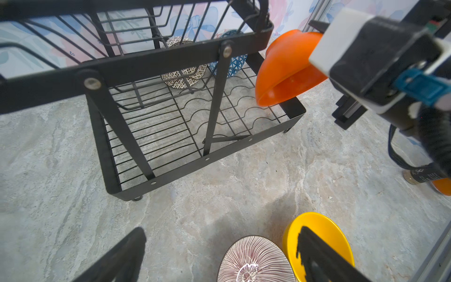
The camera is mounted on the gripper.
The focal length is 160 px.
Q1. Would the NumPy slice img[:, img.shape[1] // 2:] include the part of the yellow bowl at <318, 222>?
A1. yes

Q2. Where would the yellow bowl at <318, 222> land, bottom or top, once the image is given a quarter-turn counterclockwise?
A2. top

